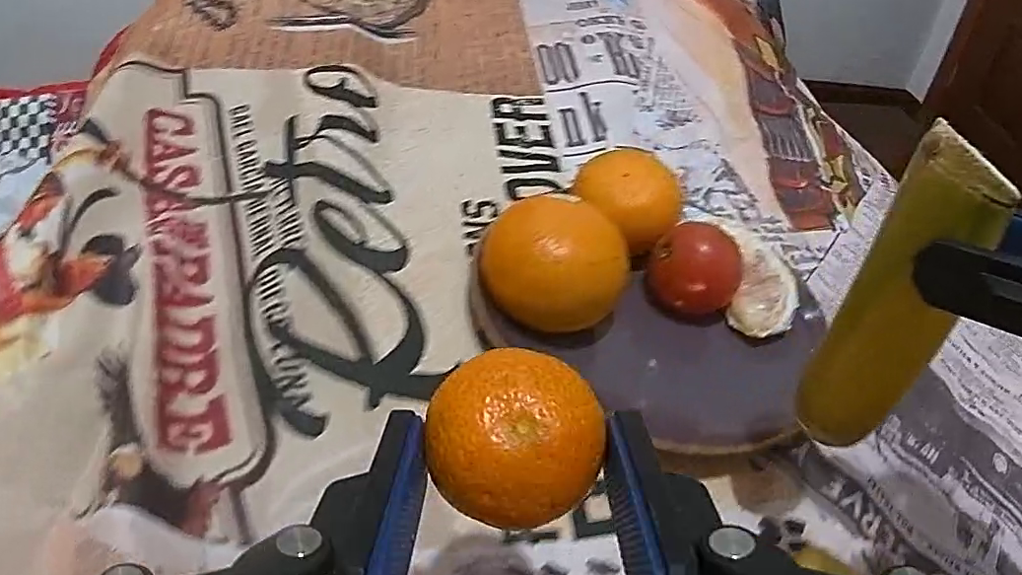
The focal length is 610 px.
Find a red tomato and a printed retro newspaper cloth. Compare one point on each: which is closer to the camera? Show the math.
Red tomato: pixel (695, 266), depth ≈ 29.6 cm
Printed retro newspaper cloth: pixel (197, 328), depth ≈ 26.6 cm
Comparison: 26.6 < 29.6
Closer to the camera: printed retro newspaper cloth
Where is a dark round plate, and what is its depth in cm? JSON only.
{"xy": [712, 392], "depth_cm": 27.6}
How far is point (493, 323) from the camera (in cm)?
26.8
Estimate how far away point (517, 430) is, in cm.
10.7
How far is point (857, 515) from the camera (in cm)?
23.9
